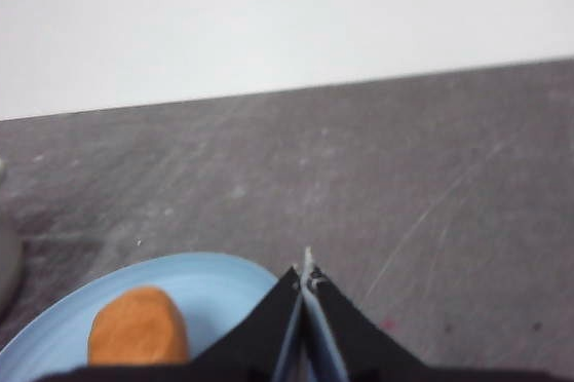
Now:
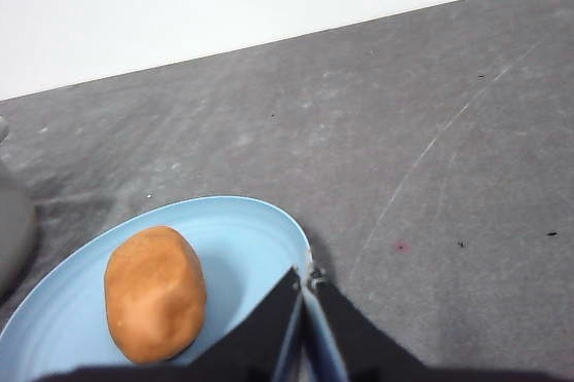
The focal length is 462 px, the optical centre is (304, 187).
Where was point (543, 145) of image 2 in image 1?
[531, 230]
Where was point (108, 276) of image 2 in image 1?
[92, 338]
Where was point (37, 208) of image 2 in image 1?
[25, 245]
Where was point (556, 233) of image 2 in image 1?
[541, 324]
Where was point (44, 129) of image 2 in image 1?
[39, 158]
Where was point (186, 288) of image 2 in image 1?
[170, 355]
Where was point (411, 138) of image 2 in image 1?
[404, 208]
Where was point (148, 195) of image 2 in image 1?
[138, 242]
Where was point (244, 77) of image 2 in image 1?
[245, 125]
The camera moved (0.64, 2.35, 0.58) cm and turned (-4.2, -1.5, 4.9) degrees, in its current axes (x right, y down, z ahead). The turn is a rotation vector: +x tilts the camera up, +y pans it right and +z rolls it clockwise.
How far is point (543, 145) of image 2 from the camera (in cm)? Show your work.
Match in image 1: (531, 230)
Lens distortion: small
Corrected for the turn = (531, 230) rotated by (4.2, 1.5, -4.9) degrees = (547, 176)
Parallax in y = 176 − 145 = 31 px
Pixels from centre = 176 − 187 = -11 px
Depth = (focal length × move down − pixels from centre × move ahead) ÷ parallax = (462 × 2.35 − (-11) × 0.58) ÷ 31 = (1085.7 − (-6.38)) ÷ 31 = 1092.08 ÷ 31 = 35.2 cm
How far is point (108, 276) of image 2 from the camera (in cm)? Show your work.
Match in image 1: (92, 338)
Lens distortion: small
Corrected for the turn = (92, 338) rotated by (4.2, 1.5, -4.9) degrees = (123, 316)
Parallax in y = 316 − 276 = 40 px
Pixels from centre = 316 − 187 = 129 px
Depth = (focal length × move down − pixels from centre × move ahead) ÷ parallax = (462 × 2.35 − 129 × 0.58) ÷ 40 = (1085.7 − 74.82) ÷ 40 = 1010.88 ÷ 40 = 25.3 cm
